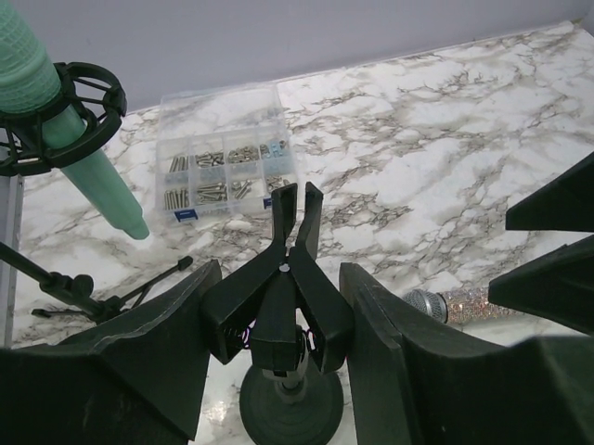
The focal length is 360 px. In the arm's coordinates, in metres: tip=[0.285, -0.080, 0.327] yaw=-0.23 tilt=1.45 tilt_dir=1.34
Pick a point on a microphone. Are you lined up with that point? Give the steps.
Microphone: pixel (44, 113)
Spot straight below the gripper: (283, 272)
Gap right in the image ≈ -0.147 m
Gap up in the image ≈ 0.110 m
Image right, in the arm's axes = (cos(yaw), sin(yaw)) = (cos(-0.23), sin(-0.23)) = (0.974, -0.228)
Image up, in the arm's axes = (-sin(yaw), cos(yaw)) = (0.228, 0.974)
Move = gap right * image right + gap up * image up = -0.147 * (0.974, -0.228) + 0.110 * (0.228, 0.974) = (-0.118, 0.141) m
Target = tip + move = (0.285, -0.080) + (-0.118, 0.141) = (0.167, 0.061) m
Distance to move = sqrt((-0.118)^2 + 0.141^2) = 0.184 m
Lined up (within 0.02 m)? 0.184 >= 0.02, so no
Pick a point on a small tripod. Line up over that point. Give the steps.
Small tripod: pixel (72, 291)
Spot straight below the gripper: (283, 272)
Gap right in the image ≈ -0.189 m
Gap up in the image ≈ 0.057 m (measured parallel to the ground, though from here the point appears below the landing spot)
Image right, in the arm's axes = (cos(yaw), sin(yaw)) = (cos(-0.23), sin(-0.23)) = (0.974, -0.228)
Image up, in the arm's axes = (-sin(yaw), cos(yaw)) = (0.228, 0.974)
Move = gap right * image right + gap up * image up = -0.189 * (0.974, -0.228) + 0.057 * (0.228, 0.974) = (-0.171, 0.099) m
Target = tip + move = (0.285, -0.080) + (-0.171, 0.099) = (0.114, 0.019) m
Distance to move = sqrt((-0.171)^2 + 0.099^2) = 0.198 m
Lined up to begin with (within 0.02 m)? 0.198 >= 0.02, so no
